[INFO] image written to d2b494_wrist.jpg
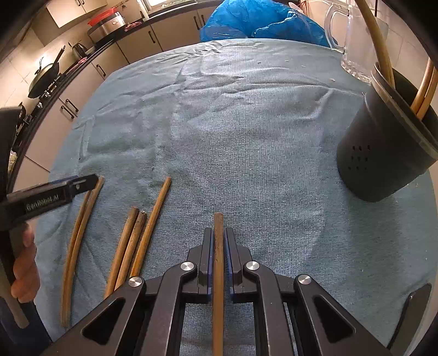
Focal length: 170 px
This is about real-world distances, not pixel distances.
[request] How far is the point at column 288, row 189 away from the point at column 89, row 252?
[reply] They're about 0.217 m apart.
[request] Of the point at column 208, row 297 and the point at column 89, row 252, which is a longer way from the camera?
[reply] The farther one is the point at column 89, row 252.
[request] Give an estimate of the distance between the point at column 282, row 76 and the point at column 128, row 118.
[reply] roughly 0.233 m
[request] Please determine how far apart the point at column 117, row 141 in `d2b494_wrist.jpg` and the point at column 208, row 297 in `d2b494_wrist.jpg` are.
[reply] The distance is about 0.218 m.
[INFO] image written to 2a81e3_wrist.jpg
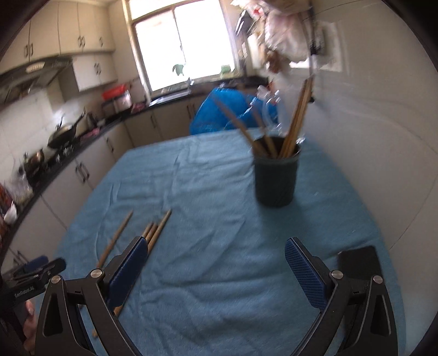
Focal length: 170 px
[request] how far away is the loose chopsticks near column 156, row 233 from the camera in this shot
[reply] Around 0.274 m.
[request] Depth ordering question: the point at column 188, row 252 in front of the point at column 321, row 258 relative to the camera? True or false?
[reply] False.
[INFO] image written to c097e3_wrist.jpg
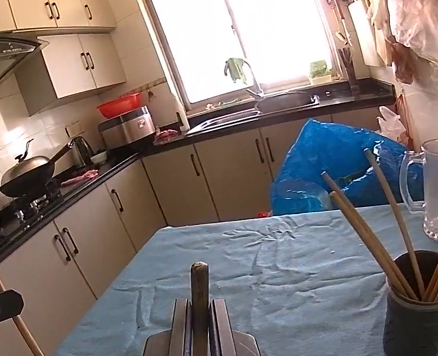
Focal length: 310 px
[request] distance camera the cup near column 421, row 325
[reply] Roughly 0.214 m from the viewpoint.
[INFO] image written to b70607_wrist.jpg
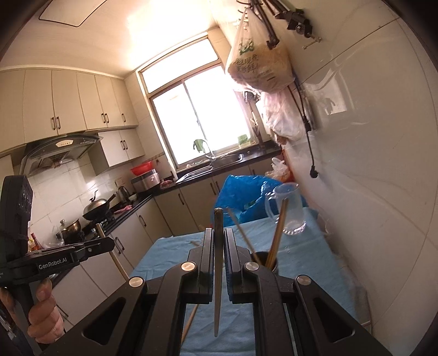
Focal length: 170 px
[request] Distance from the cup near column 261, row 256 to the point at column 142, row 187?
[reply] About 1.685 m, straight-line.
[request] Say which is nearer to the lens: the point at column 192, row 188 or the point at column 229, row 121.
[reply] The point at column 192, row 188 is in front.
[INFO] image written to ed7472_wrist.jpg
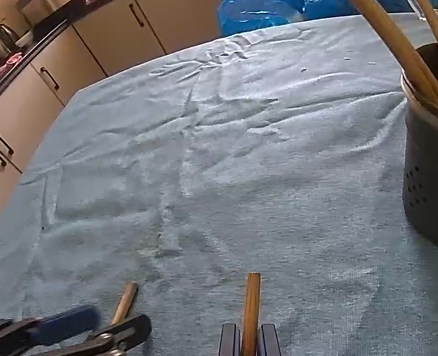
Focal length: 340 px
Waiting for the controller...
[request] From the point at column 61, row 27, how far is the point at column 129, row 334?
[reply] 1.583 m or so.
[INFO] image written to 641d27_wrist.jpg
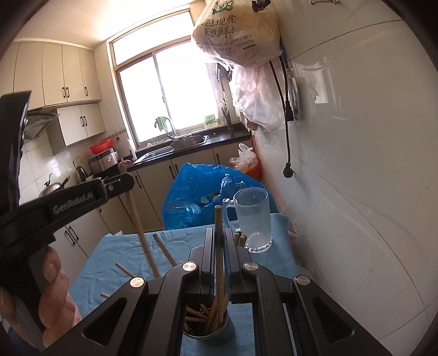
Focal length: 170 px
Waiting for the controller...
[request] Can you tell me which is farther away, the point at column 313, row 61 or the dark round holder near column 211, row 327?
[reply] The point at column 313, row 61, by depth.
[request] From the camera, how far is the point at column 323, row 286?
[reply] It's 0.368 m away.
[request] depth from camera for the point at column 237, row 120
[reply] Roughly 1.683 m.
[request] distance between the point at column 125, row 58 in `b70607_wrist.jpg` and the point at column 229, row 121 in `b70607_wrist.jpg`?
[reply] It's about 1.690 m.
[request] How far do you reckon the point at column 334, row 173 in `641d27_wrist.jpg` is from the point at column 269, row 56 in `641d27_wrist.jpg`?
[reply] Roughly 0.319 m.
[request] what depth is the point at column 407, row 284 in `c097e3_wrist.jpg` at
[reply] The point at column 407, row 284 in `c097e3_wrist.jpg` sits about 0.251 m away.
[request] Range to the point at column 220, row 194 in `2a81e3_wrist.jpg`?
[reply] Close to 0.328 m.
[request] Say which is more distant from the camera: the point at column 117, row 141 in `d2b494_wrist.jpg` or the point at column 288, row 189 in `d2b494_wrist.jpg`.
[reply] Farther: the point at column 117, row 141 in `d2b494_wrist.jpg`
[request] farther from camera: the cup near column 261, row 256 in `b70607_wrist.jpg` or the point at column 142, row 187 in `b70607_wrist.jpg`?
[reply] The point at column 142, row 187 in `b70607_wrist.jpg` lies farther out.
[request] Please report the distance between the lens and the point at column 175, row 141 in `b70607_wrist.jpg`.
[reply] Roughly 2.225 m from the viewpoint.
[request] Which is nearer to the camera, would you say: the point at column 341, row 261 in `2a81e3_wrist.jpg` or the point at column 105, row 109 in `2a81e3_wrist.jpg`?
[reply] The nearer one is the point at column 341, row 261 in `2a81e3_wrist.jpg`.
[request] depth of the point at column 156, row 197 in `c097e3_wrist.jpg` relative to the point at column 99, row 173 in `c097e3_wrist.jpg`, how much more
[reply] 0.276 m behind.
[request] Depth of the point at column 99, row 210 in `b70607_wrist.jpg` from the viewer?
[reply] 1.251 m from the camera.
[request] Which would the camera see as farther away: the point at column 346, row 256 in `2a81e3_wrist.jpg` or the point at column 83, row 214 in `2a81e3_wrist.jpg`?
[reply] The more distant is the point at column 83, row 214 in `2a81e3_wrist.jpg`.
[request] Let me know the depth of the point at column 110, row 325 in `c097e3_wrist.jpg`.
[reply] Roughly 0.439 m from the viewpoint.
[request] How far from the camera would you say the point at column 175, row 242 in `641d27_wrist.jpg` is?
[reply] About 0.499 m from the camera.
